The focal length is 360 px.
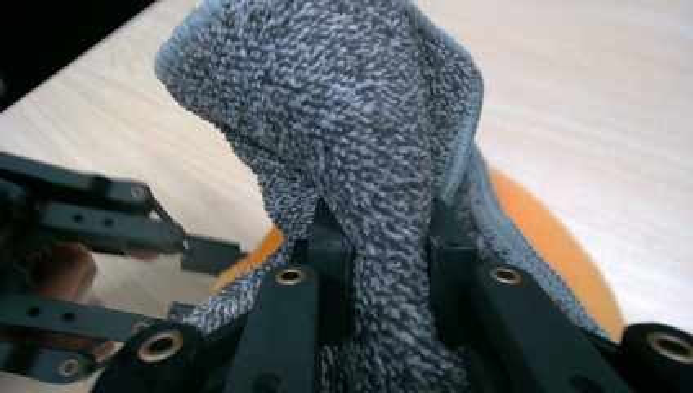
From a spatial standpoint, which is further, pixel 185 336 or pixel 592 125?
pixel 592 125

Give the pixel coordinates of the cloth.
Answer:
[352, 99]

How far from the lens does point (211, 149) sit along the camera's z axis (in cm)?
29.1

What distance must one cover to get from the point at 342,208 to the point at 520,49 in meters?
0.279

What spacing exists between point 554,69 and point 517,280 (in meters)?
0.266

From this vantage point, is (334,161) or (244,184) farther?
(244,184)

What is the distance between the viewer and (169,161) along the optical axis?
293 millimetres

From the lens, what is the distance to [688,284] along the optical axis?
0.180 meters

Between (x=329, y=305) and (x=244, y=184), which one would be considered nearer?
(x=329, y=305)

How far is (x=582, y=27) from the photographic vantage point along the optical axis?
291 millimetres

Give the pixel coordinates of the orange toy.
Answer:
(540, 228)

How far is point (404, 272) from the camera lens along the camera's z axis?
3.01 inches

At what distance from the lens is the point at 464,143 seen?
0.112m

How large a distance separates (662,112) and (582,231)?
4.38 inches

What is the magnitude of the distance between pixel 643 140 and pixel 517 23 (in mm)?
145

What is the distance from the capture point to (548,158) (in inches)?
9.12

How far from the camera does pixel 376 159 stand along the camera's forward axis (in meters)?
0.081

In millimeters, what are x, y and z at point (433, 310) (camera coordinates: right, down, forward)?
(18, 24, 74)

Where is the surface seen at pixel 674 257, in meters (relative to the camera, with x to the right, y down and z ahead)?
(0.174, 0.033, 0.187)
